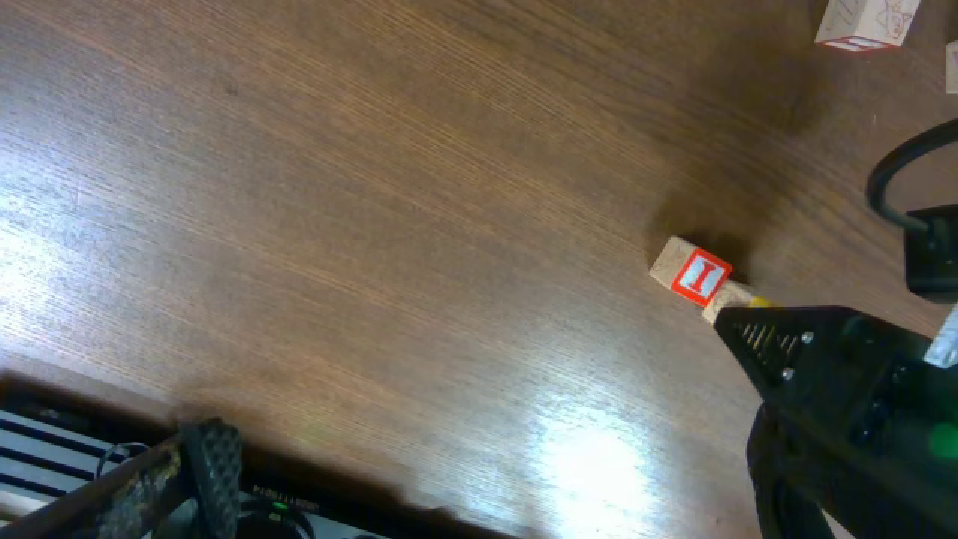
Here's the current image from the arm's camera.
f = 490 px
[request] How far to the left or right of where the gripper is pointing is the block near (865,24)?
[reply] Right: 20.7 centimetres.
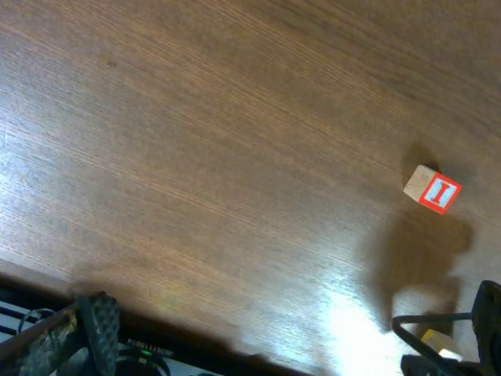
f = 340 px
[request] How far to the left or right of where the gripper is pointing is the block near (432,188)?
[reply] Right: 12.8 centimetres.
